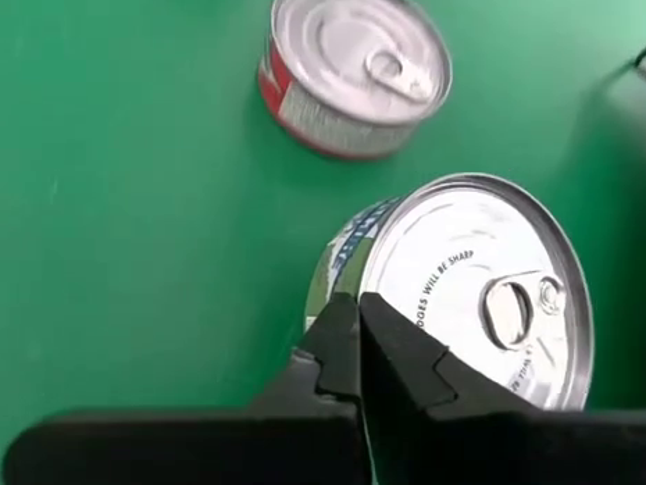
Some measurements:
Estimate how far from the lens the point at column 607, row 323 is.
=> 22.9 cm
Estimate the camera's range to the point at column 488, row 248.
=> 12.7 cm
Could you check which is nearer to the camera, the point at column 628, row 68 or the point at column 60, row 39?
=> the point at column 60, row 39
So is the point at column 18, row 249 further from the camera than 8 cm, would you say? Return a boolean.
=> true
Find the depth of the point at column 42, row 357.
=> 14.0 cm
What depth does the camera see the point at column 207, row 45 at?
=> 20.9 cm
